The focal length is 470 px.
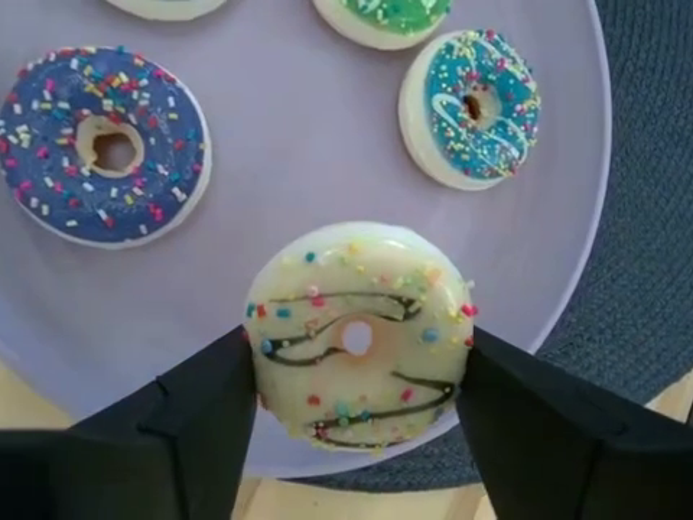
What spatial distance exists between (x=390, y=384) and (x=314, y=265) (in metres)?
0.029

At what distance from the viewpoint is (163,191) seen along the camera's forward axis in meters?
0.116

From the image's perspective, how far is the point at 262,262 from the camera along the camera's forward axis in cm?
13.9

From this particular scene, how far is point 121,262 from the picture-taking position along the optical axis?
0.399 ft

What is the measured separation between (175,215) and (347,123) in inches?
2.45

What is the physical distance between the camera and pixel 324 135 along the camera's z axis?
145mm

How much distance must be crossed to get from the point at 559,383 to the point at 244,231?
0.304ft

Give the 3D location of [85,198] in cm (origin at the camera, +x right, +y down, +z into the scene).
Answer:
(-6.3, -1.5, 10.9)

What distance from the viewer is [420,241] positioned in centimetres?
9.4

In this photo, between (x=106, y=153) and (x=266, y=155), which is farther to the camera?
(x=266, y=155)

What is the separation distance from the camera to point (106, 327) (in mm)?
117

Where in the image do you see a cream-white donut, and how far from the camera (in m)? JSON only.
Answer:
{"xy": [358, 354], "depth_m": 0.094}

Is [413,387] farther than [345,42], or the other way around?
[345,42]

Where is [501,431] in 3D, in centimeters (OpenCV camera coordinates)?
(2.7, 3.0, 8.3)

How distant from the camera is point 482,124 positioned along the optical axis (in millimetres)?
150

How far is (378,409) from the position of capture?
9.7 centimetres
